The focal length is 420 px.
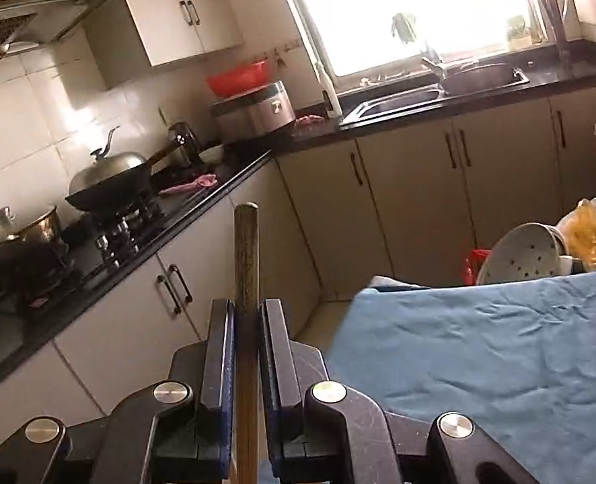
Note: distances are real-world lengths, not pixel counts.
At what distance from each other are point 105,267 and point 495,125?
4.258ft

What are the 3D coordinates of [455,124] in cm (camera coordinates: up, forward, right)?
(39.2, 132.1, 55.7)

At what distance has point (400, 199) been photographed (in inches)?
61.23

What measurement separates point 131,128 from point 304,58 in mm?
930

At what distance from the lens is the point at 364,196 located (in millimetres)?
1609

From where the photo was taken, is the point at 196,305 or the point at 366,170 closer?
the point at 196,305

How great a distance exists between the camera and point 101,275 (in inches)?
37.48

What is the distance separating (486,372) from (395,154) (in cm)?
114.9

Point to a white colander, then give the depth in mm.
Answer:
[526, 253], 835 mm

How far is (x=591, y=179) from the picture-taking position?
3.893ft

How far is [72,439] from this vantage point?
2.59 inches

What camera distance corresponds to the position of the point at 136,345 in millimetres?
994

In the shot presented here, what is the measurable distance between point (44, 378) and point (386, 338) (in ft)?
2.36

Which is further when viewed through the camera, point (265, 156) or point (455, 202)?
point (265, 156)

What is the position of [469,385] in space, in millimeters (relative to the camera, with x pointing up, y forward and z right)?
(-164, 422, 197)

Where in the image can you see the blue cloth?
[583, 364]

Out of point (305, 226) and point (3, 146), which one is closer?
point (3, 146)

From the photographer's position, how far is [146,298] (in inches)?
40.97

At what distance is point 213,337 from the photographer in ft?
0.33
